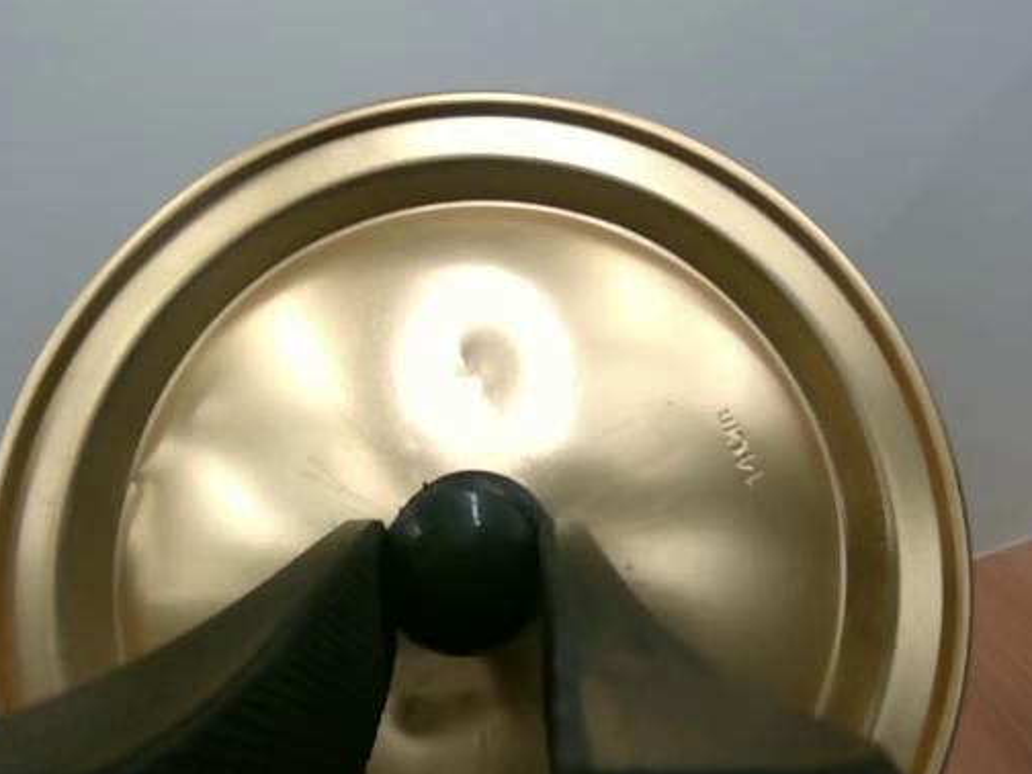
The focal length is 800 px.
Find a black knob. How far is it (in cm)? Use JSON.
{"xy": [461, 543], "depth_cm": 12.3}
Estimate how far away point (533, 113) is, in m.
0.151
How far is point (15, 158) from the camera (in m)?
0.343
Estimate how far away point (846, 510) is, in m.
0.143
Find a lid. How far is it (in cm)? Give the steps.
Location: (539, 291)
Edges: (27, 383), (953, 466)
Size in pixels = √((953 − 27)² + (466 − 383)²) = 930 px
True size ≈ 16.1 cm
Distance = focal length × true size / size in pixels = 800 × 16.1 / 930 = 13.8 cm
